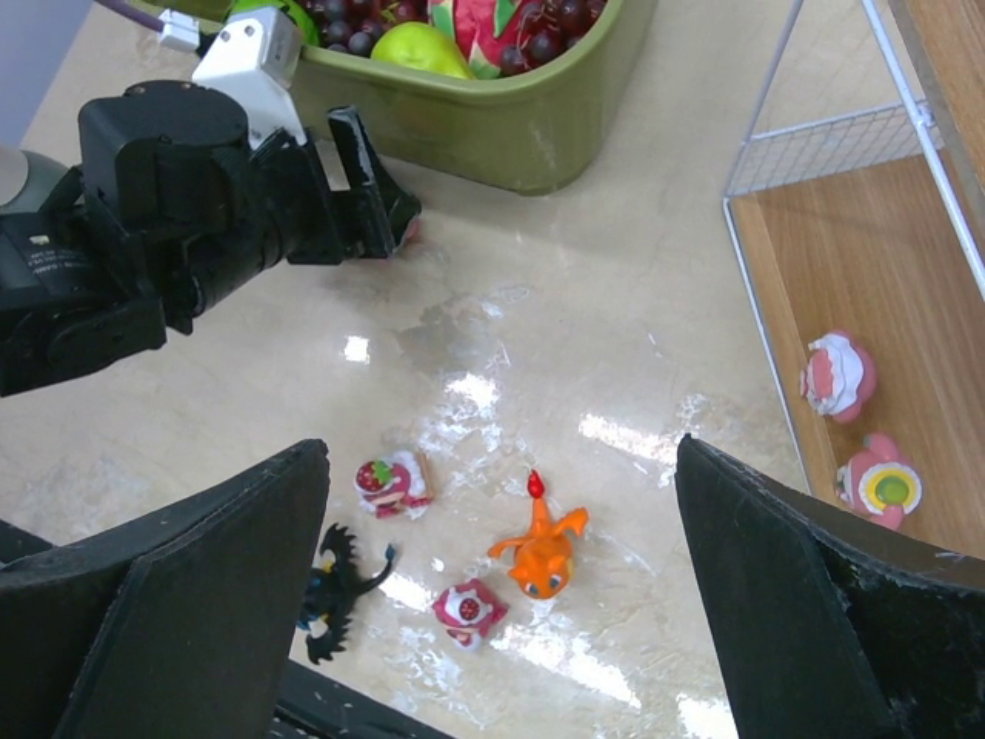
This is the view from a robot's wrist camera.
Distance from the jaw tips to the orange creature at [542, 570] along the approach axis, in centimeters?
7.3 cm
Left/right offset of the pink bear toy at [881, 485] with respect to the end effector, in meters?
0.224 m to the right
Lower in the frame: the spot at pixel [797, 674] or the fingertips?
the spot at pixel [797, 674]
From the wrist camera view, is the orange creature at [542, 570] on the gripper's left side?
no
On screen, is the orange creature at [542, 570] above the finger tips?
no
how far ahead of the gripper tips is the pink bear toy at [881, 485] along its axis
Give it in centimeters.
9.6 cm
